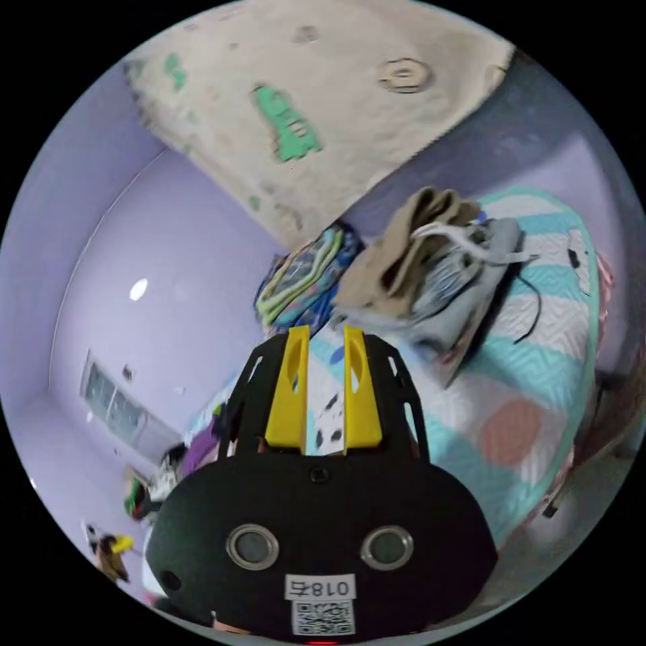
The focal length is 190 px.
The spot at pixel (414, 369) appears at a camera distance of 0.31 m.
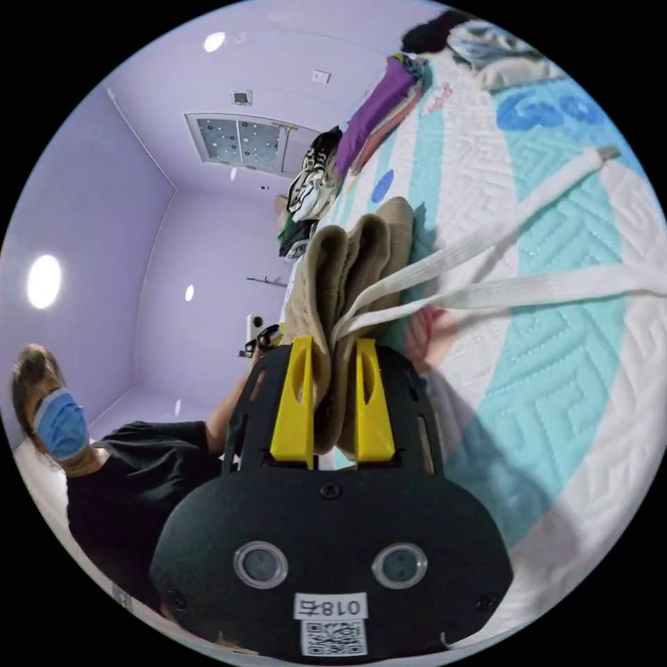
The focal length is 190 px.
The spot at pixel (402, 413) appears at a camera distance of 0.07 m.
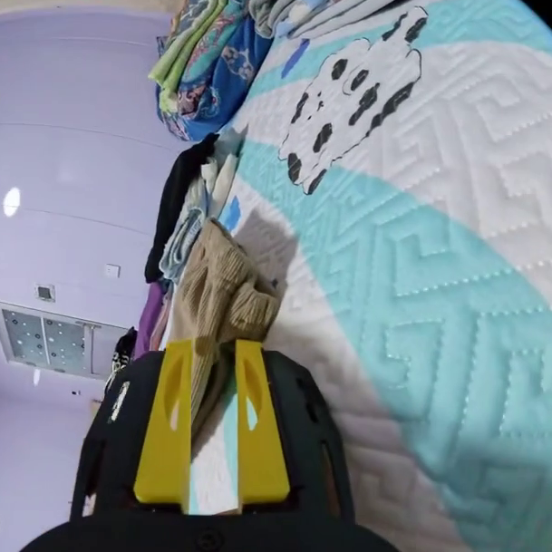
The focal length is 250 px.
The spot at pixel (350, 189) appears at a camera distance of 0.14 m.
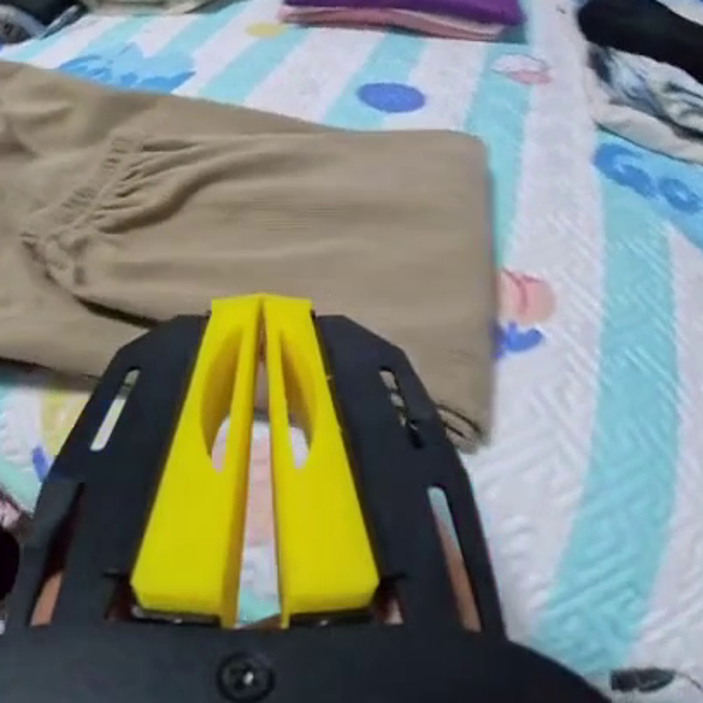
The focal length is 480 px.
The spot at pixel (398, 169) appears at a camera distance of 0.34 m.
